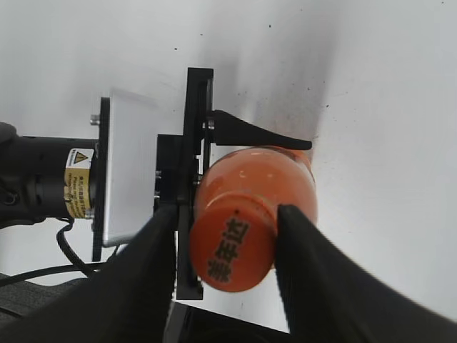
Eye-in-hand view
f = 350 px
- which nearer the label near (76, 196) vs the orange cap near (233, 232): The orange cap.
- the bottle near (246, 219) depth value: 11 cm.
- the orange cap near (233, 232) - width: 3 cm.
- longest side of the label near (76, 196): 4 cm.
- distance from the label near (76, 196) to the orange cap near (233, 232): 14 cm.
